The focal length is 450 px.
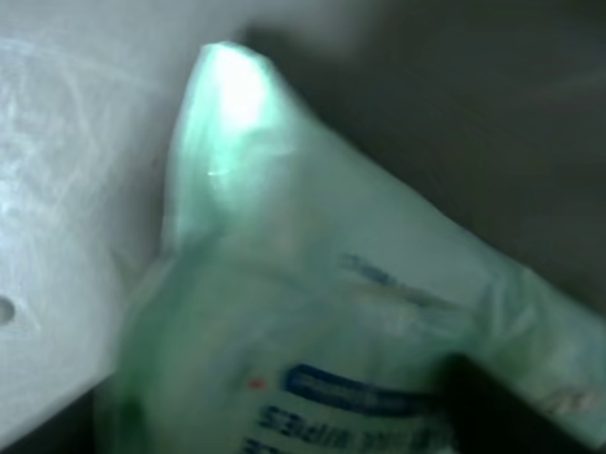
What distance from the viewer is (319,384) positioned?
7.9cm

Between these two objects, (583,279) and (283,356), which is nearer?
(283,356)

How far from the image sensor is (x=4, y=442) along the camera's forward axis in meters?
0.098

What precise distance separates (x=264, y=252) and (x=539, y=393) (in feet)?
0.233

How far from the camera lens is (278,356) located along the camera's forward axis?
0.078 m

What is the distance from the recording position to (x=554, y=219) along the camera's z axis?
0.349 ft

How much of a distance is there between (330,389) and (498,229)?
0.181 ft

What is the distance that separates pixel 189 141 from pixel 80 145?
2.0 cm

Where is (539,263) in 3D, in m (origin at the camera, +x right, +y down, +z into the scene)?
(0.058, 0.009, 0.110)

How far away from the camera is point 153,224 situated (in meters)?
0.087

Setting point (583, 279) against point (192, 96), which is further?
point (583, 279)

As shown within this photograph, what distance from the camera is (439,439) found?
88 millimetres

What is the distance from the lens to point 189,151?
0.081 m

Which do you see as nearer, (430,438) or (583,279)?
(430,438)

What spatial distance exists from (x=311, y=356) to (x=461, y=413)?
30 mm

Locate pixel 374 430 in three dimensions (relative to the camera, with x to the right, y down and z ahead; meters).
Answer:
(0.013, 0.038, 0.083)

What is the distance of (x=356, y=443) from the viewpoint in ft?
0.271

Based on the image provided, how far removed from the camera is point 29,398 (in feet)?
0.308

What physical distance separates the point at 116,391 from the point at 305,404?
0.033m

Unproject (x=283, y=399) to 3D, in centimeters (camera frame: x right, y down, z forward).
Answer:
(-0.3, 3.0, 7.8)
